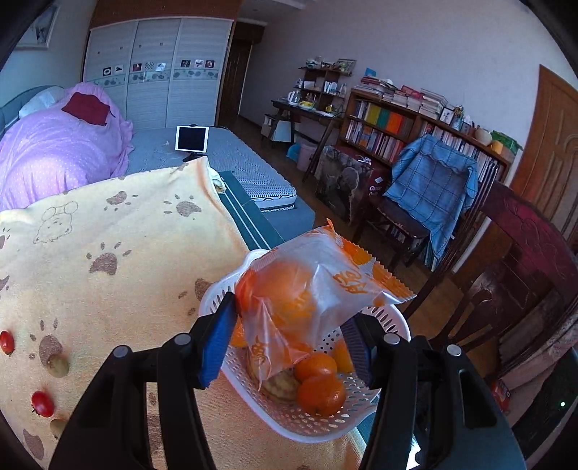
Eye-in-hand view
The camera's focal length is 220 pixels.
- Depth to the spot at pixel (381, 155), please. (in cm)
- 179.5 cm
- The spot at pixel (155, 196) vs the spot at pixel (454, 296): is the first one nearer the camera?
- yes
- Let me know the depth of the spot at pixel (356, 60). (in cm)
- 184.8 cm
